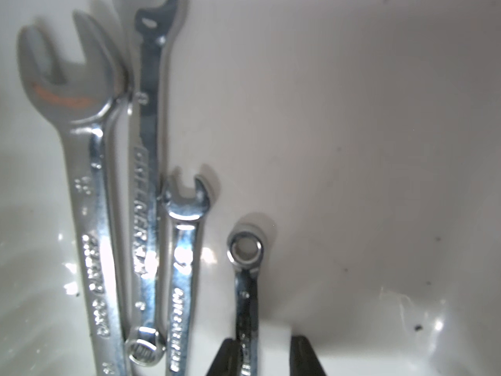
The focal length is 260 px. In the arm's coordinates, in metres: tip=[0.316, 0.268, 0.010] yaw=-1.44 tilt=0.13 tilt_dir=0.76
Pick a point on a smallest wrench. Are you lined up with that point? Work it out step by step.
Smallest wrench: pixel (245, 293)
Spot straight below the gripper: (260, 351)
Error right in the picture: about -0.005 m
Error up in the picture: about 0.026 m
Picture right, in the arm's axes = (cos(yaw), sin(yaw)) = (cos(-1.44), sin(-1.44)) = (0.130, -0.991)
Picture up, in the arm's axes = (-sin(yaw), cos(yaw)) = (0.991, 0.130)
Move = error right * picture right + error up * picture up = -0.005 * (0.130, -0.991) + 0.026 * (0.991, 0.130) = (0.025, 0.008) m
Target = tip + move = (0.316, 0.268) + (0.025, 0.008) = (0.341, 0.276) m
Length of the move = sqrt(0.025^2 + 0.008^2) = 0.026 m
Lined up (within 0.02 m)? 0.026 >= 0.02, so no
